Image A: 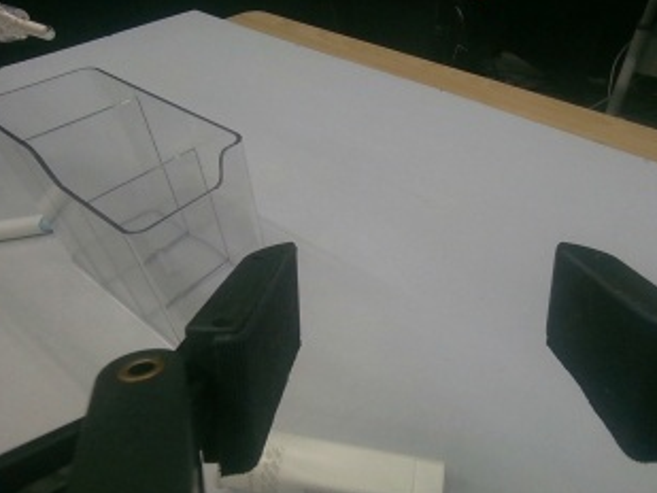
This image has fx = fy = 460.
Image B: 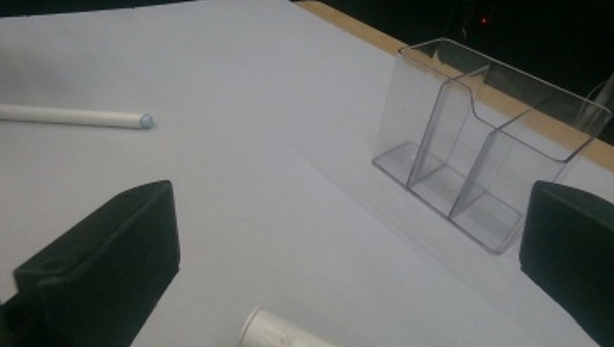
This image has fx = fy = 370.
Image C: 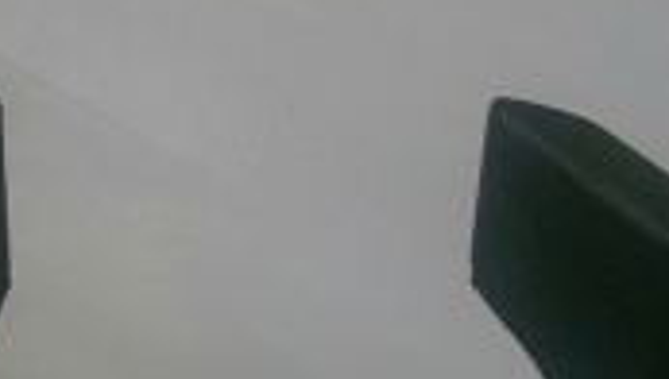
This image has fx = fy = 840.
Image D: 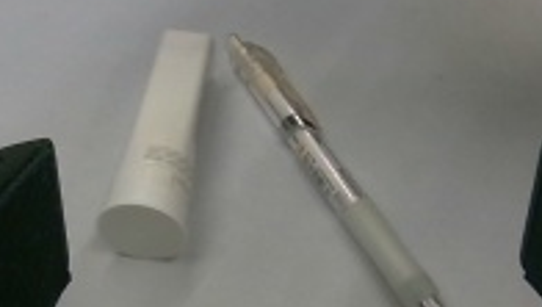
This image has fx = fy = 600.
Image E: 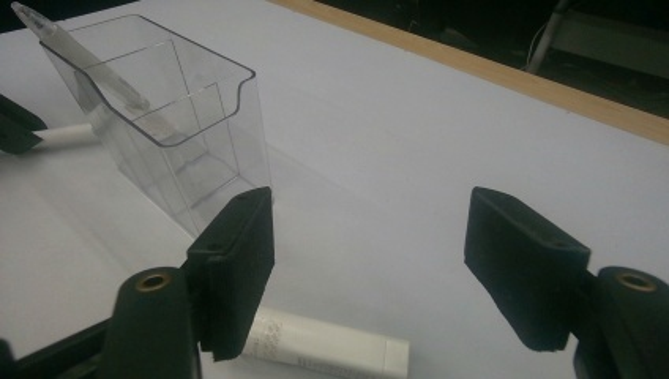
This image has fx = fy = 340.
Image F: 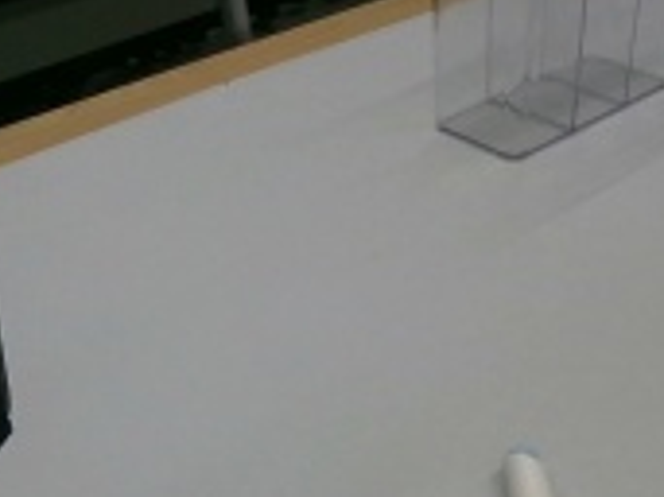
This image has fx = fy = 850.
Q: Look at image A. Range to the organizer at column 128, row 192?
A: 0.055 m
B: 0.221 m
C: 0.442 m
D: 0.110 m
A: B
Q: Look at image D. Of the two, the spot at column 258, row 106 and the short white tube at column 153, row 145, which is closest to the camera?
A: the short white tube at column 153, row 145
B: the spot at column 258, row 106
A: A
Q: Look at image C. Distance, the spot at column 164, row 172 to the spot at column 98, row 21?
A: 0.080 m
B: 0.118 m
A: A
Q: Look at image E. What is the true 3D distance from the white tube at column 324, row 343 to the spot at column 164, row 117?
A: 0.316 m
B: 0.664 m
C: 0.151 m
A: C
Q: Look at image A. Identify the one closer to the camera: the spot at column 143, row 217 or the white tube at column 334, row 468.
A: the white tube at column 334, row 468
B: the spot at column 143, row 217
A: A
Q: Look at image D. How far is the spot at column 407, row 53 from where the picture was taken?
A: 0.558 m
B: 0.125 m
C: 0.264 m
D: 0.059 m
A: C
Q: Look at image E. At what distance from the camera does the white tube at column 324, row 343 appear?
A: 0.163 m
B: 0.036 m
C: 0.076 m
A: A
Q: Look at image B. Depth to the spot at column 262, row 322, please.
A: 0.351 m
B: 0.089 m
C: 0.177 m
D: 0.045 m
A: C
